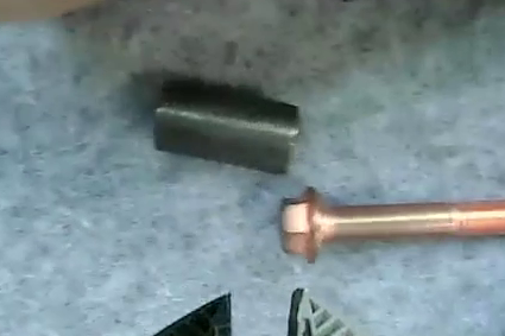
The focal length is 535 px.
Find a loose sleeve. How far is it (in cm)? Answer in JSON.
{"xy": [226, 139], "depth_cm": 13.0}
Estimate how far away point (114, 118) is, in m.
0.142
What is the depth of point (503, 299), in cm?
16.0
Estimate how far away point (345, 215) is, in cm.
14.4
